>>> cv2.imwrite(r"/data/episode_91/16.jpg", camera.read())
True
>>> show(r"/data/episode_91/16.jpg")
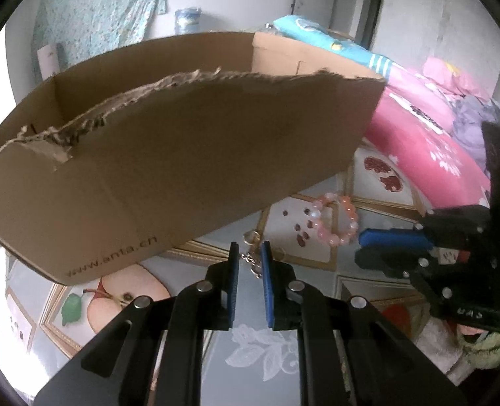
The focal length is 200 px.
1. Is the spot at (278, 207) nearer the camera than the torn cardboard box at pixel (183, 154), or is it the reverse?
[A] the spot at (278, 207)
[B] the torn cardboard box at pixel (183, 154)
[B]
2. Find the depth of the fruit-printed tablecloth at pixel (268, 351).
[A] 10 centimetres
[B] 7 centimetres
[A]
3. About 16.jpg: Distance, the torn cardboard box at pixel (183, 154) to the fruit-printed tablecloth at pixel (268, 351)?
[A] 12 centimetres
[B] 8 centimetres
[A]
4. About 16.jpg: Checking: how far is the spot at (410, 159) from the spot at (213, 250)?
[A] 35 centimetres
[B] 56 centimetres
[A]
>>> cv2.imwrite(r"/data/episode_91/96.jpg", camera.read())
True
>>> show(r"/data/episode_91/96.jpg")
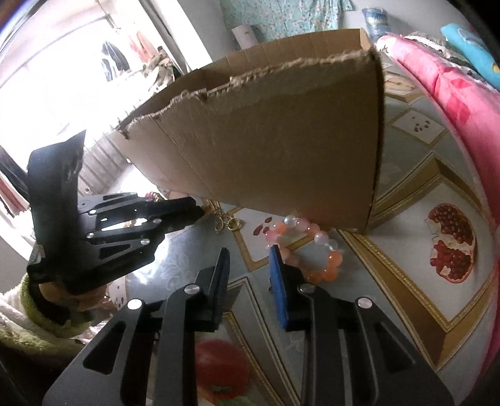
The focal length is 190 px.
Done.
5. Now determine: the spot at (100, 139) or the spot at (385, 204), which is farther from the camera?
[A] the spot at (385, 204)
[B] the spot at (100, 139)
[B]
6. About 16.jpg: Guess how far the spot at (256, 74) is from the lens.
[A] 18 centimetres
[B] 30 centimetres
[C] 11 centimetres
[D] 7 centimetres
[D]
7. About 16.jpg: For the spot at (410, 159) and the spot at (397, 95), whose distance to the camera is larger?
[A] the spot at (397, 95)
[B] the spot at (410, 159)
[A]
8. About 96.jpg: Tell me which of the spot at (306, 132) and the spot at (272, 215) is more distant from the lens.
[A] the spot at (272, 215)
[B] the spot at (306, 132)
[A]
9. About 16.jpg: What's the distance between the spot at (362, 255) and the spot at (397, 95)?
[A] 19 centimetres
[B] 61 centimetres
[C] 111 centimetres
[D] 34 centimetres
[B]
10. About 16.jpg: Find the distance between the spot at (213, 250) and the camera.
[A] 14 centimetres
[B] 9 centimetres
[A]
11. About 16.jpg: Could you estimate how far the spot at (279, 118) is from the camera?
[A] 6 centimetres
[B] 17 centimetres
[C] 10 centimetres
[C]
